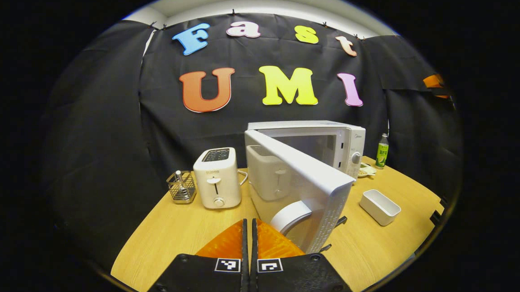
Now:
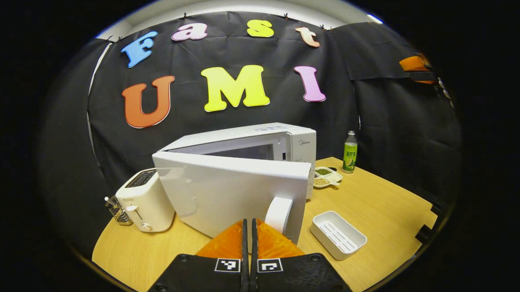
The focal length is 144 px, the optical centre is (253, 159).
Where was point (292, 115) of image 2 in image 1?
[336, 116]
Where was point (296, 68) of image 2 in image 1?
[339, 74]
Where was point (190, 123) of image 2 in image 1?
[249, 113]
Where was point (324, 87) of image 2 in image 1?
[361, 93]
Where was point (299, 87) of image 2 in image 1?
[341, 92]
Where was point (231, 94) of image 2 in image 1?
[285, 91]
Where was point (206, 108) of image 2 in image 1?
[264, 101]
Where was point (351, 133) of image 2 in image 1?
[384, 135]
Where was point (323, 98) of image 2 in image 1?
[360, 103]
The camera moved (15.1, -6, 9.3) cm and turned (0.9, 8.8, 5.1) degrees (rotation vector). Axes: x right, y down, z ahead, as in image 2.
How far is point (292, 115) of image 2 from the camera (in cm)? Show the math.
Same point in image 1: (336, 116)
Lens distortion: too large to triangulate
Estimated depth ≈ 77.6 cm
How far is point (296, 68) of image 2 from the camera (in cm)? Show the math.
Same point in image 1: (339, 74)
Lens distortion: too large to triangulate
Estimated depth ≈ 68.9 cm
